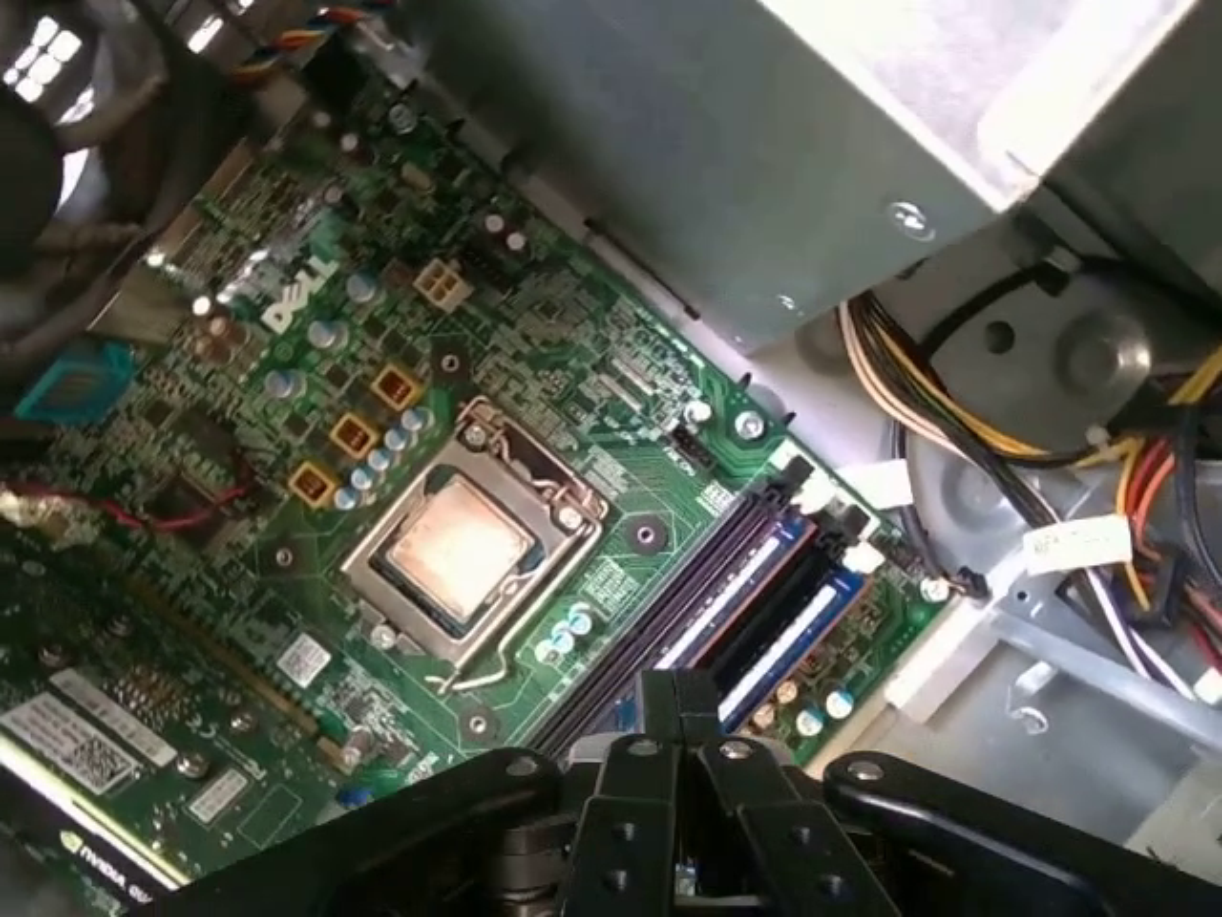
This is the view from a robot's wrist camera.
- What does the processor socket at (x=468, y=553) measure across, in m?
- 0.066 meters
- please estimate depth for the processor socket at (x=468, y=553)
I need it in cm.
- 21.4 centimeters
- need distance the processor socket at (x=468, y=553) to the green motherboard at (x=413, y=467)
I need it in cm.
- 2.9 centimeters
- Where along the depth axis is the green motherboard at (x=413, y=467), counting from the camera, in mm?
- 215 millimeters
